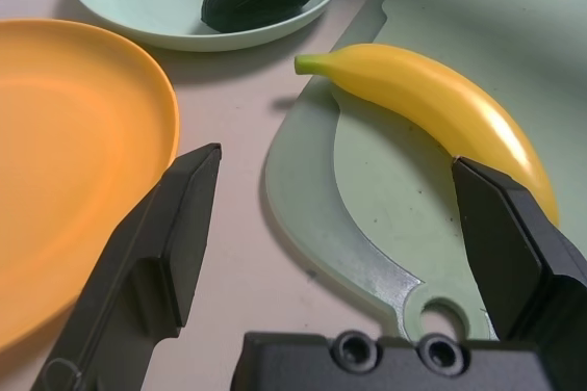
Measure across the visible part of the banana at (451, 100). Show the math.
Physical span ~ 3.6 cm
Opposite edges: (431, 135), (465, 78)
Span in pixels = sqrt((465 - 431)**2 + (135 - 78)**2) = 66 px
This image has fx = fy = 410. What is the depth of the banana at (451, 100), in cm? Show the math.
Depth = focal length * physical span / span in pixels = 410 * 3.6 / 66 = 22.4 cm
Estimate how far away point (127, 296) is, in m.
0.074
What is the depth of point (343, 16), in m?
0.317
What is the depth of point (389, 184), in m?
0.216
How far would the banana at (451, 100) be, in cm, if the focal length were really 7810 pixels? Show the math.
Depth = focal length * physical span / span in pixels = 7810 * 3.6 / 66 = 426.0 cm
